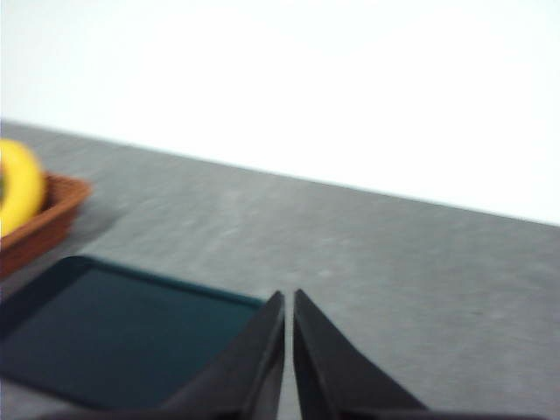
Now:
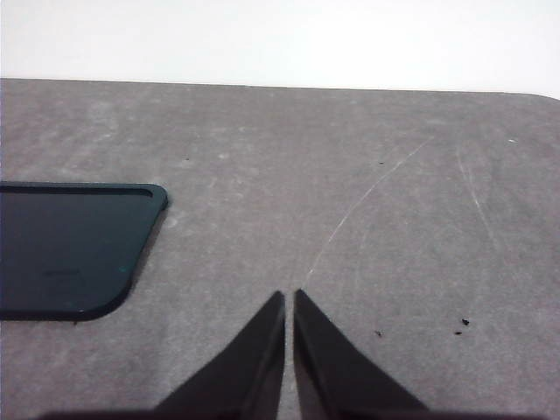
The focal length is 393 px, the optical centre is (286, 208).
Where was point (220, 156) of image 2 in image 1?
[323, 273]
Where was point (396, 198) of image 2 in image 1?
[486, 363]
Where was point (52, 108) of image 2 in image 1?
[191, 192]
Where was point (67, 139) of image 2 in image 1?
[200, 230]
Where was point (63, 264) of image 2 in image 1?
[186, 373]
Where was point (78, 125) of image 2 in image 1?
[210, 215]
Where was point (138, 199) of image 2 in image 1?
[249, 313]
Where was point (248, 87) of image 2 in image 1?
[356, 189]
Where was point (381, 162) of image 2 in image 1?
[476, 311]
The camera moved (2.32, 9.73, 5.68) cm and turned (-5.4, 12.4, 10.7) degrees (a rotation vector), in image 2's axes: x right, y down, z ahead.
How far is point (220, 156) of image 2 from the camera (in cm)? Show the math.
Match in image 1: (323, 273)
Lens distortion: small
Corrected for the turn = (323, 273) rotated by (5.4, -12.4, -10.7) degrees = (246, 236)
Shift in y = 236 - 156 = 80 px
Pixels from centre = 236 - 208 = 28 px
Depth = (focal length · move down - pixels from centre · move ahead) / shift = (393 · 9.73 - 28 · 5.68) / 80 = (3823.89 - 159.04) / 80 = 3664.85 / 80 = 45.8 cm
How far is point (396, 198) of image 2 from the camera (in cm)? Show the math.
Match in image 1: (486, 363)
Lens distortion: small
Corrected for the turn = (486, 363) rotated by (5.4, -12.4, -10.7) degrees = (403, 283)
Shift in y = 283 - 198 = 85 px
Pixels from centre = 283 - 208 = 75 px
Depth = (focal length · move down - pixels from centre · move ahead) / shift = (393 · 9.73 - 75 · 5.68) / 85 = (3823.89 - 426) / 85 = 3397.89 / 85 = 40.0 cm
